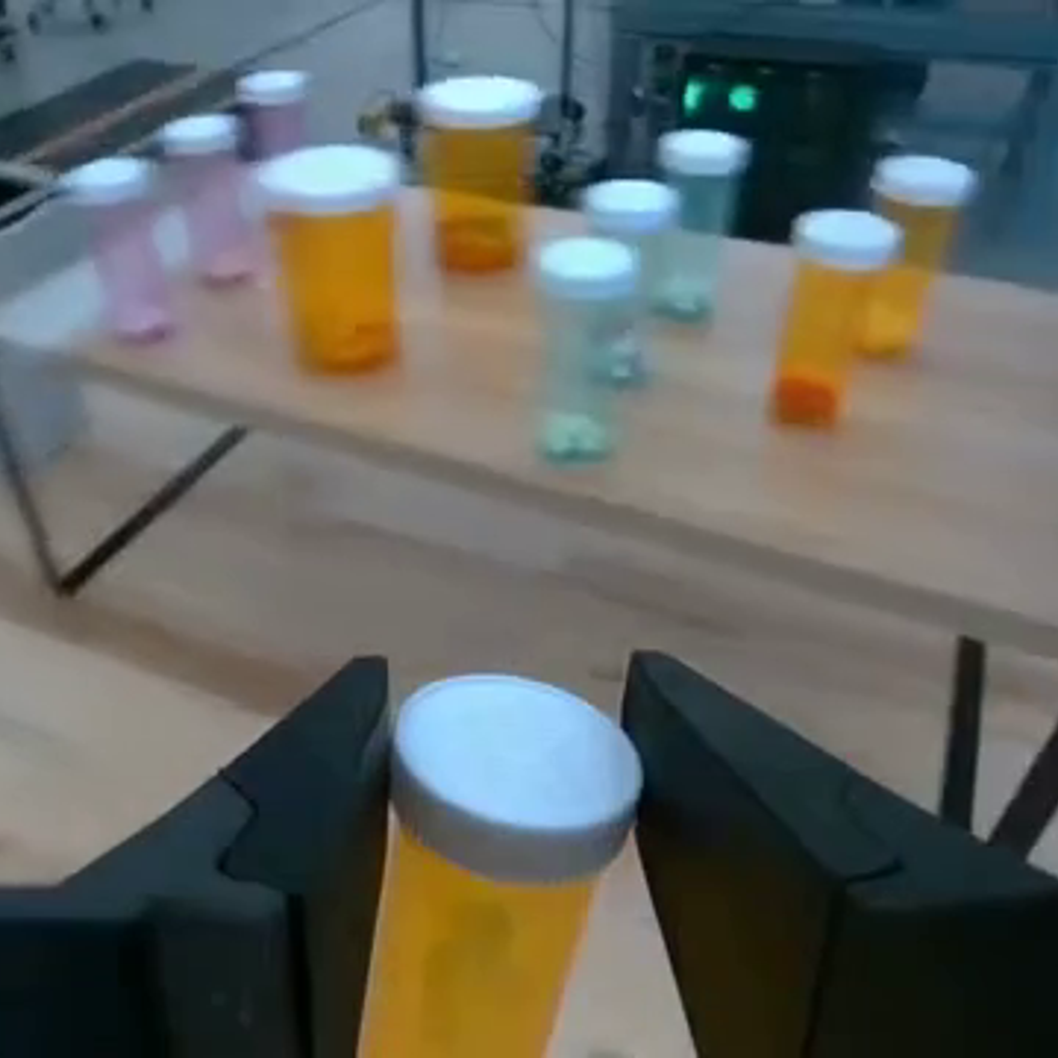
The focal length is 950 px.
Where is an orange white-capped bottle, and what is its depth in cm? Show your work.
Pixel: (486, 853)
Opposite edges: (390, 861), (595, 884)
Size in the image = sqrt((595 - 390)^2 + (884 - 861)^2) = 206 px
Real size: about 2.1 cm
Depth = focal length * real size / size in the image = 950 * 2.1 / 206 = 9.7 cm
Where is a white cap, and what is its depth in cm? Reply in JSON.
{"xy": [509, 771], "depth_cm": 9.5}
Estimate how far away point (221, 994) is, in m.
0.05
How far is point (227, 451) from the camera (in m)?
0.57
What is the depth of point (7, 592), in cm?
47.8
